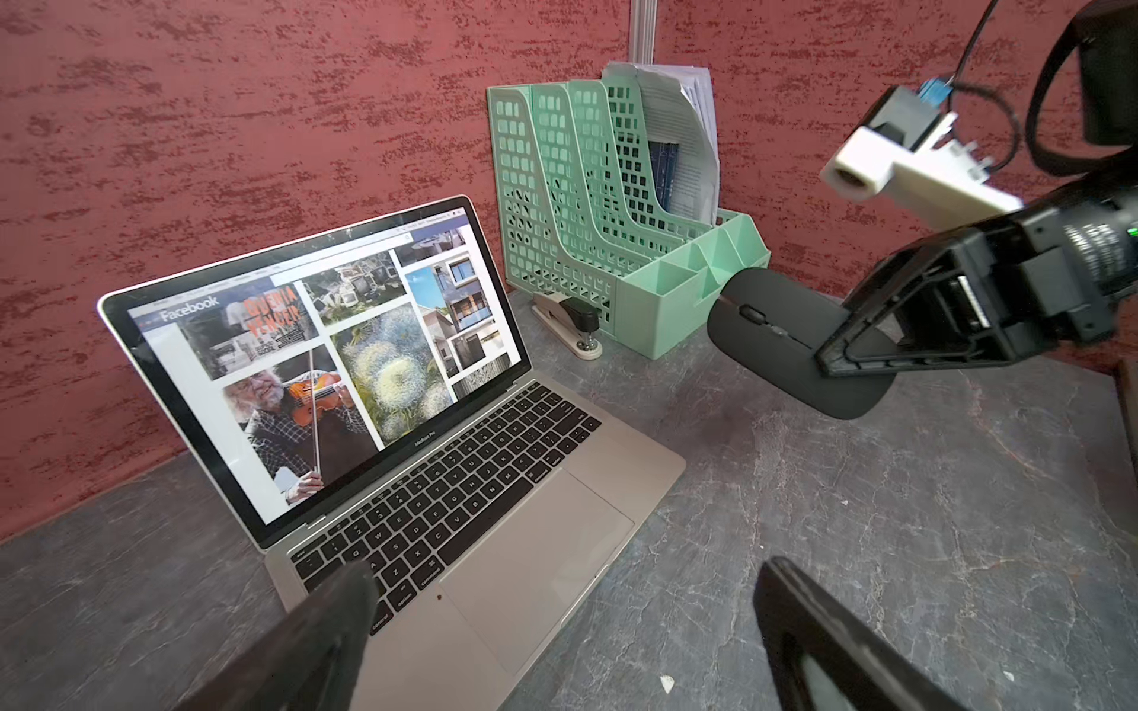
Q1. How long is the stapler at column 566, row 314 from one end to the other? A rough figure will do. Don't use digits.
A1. five inches

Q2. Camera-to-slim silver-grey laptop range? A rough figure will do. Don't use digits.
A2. fourteen inches

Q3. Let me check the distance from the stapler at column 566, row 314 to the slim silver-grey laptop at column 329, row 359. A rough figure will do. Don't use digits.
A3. eleven inches

